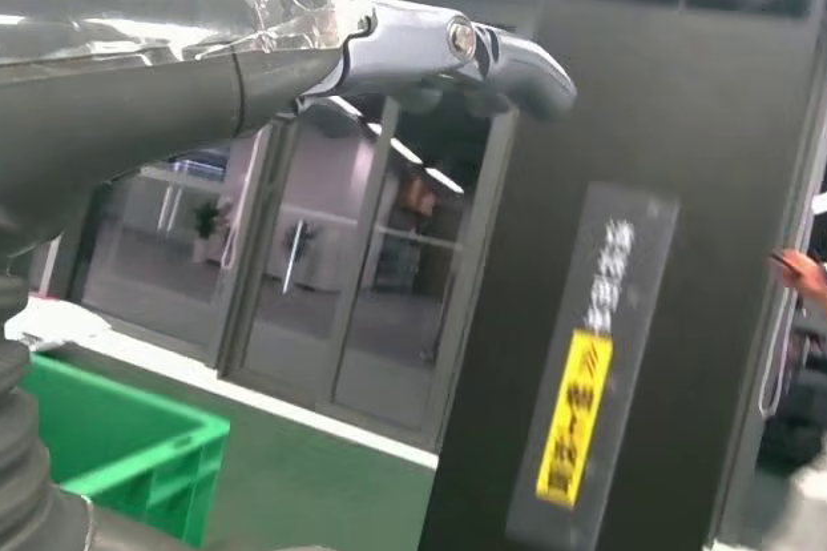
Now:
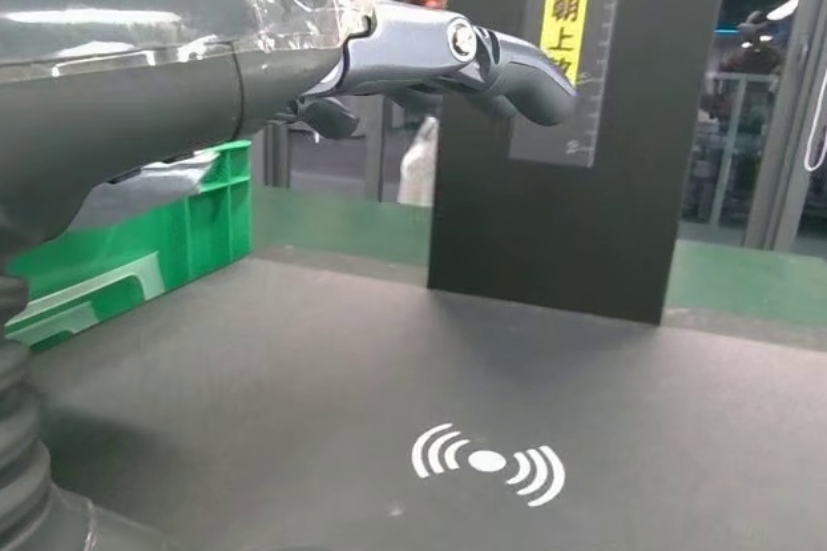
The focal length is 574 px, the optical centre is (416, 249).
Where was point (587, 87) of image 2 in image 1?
[591, 463]
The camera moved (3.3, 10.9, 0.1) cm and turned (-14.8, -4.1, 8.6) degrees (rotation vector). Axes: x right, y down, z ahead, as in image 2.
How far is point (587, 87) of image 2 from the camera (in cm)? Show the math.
Same point in image 1: (591, 463)
Lens distortion: small
Without the rotation = (591, 463) rotated by (14.8, 4.1, -8.6) degrees = (645, 279)
Shift in y = 279 − 87 = 192 px
Pixels from centre = 279 − 249 = 30 px
Depth = (focal length × move down − pixels from centre × move ahead) / shift = (574 × 10.9 − 30 × 0.1) / 192 = (6256.6 − 3) / 192 = 6253.6 / 192 = 32.6 cm
